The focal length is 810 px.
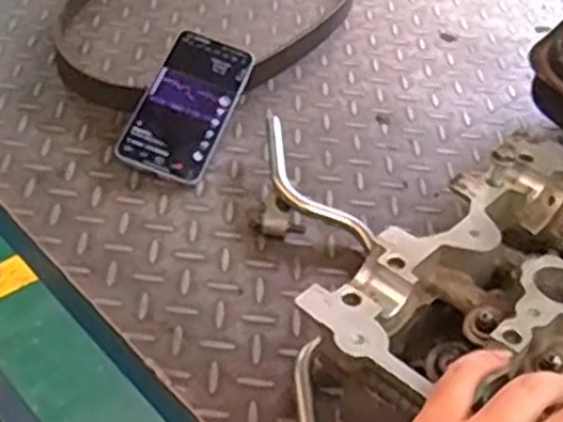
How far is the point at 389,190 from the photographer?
686 mm

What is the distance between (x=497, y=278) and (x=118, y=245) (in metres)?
0.280

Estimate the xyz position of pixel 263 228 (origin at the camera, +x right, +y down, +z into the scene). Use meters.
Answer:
(-0.014, 0.013, 0.629)

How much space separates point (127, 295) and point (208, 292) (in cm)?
5.8

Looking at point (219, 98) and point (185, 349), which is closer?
point (185, 349)

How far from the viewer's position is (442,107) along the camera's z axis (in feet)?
2.528

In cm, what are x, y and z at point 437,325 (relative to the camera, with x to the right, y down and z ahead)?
(9.5, 7.0, 50.0)

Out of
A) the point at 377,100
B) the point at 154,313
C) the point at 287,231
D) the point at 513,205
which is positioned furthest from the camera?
the point at 377,100

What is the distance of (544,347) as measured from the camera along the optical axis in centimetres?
43.2

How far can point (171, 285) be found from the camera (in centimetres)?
58.9

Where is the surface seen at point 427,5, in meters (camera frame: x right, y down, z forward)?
(0.164, -0.230, 0.901)

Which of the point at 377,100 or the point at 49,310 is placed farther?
the point at 49,310

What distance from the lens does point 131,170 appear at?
0.662 meters

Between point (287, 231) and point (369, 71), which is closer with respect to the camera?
point (287, 231)

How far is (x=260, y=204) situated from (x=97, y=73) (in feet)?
0.759

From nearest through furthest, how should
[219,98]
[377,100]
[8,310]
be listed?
[219,98], [377,100], [8,310]

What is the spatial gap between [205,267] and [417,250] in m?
0.202

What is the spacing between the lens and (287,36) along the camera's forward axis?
835mm

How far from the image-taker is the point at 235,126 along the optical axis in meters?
0.716

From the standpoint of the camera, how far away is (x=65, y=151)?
0.677m

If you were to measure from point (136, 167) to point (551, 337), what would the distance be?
1.187 ft

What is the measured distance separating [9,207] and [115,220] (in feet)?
0.281

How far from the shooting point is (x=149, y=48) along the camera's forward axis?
790 mm
